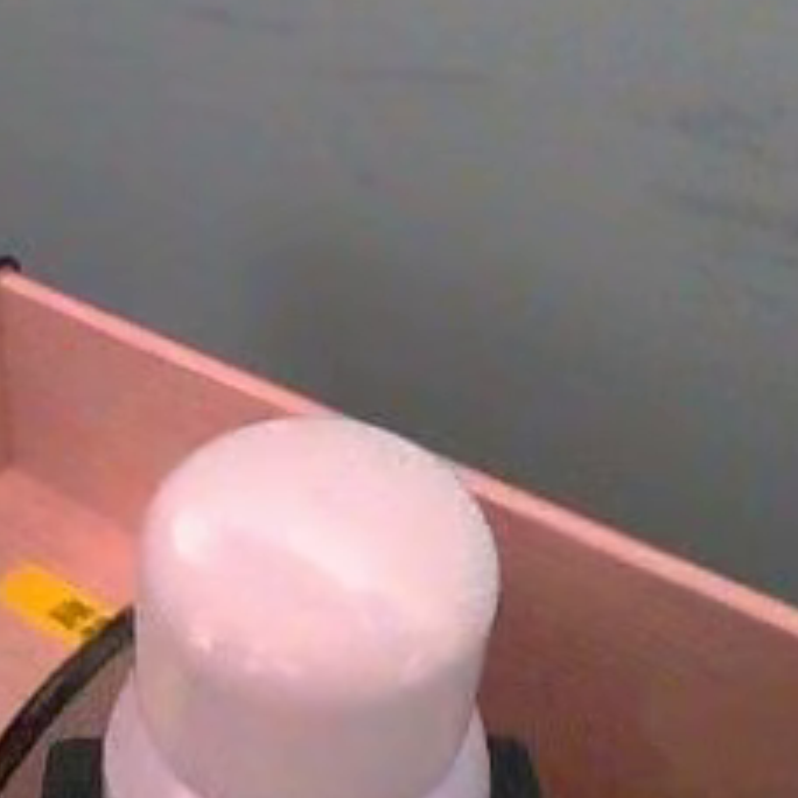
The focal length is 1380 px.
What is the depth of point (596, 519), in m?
0.352
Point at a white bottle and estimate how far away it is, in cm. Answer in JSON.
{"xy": [295, 750], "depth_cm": 12.5}
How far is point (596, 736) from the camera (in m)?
0.250
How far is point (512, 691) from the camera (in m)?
0.260
